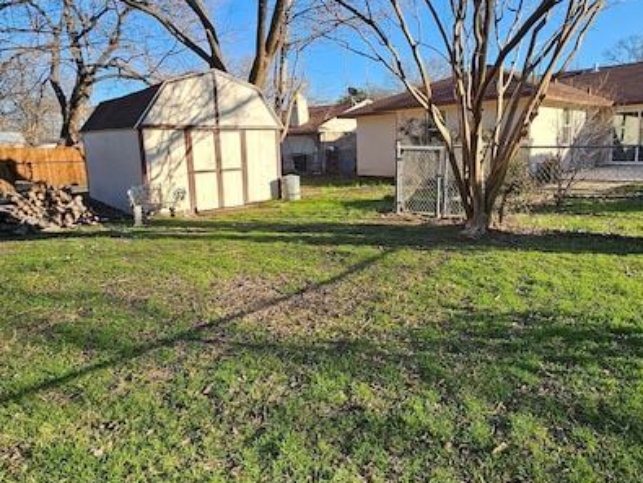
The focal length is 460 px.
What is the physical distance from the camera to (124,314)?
4.70m

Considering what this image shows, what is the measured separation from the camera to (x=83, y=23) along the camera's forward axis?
15.2m

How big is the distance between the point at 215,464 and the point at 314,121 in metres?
28.8

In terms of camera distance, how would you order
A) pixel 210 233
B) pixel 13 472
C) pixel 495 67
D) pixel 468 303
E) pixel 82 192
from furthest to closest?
pixel 82 192
pixel 210 233
pixel 495 67
pixel 468 303
pixel 13 472

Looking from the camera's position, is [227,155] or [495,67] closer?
[495,67]

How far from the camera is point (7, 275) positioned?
6310mm

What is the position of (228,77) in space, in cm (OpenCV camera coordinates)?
(-229, -417, 1163)

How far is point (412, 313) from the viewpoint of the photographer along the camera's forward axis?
4.27 meters

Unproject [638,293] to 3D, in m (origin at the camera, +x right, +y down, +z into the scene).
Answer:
(3.18, 0.52, 4.35)

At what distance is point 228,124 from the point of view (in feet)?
38.4

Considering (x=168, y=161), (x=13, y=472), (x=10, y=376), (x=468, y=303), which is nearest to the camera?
(x=13, y=472)

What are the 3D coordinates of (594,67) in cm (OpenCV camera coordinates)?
(1229, -782, 1909)

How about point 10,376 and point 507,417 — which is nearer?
point 507,417

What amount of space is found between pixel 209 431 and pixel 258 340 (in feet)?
3.91

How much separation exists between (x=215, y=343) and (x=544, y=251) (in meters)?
4.48

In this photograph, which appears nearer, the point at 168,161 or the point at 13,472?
the point at 13,472

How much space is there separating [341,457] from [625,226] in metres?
6.96

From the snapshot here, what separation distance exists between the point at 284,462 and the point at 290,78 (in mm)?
21568

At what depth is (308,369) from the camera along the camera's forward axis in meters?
3.40

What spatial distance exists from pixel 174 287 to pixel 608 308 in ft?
14.8

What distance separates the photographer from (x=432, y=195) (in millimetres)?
10093

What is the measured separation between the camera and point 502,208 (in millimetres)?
7490

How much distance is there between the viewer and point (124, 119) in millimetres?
11487
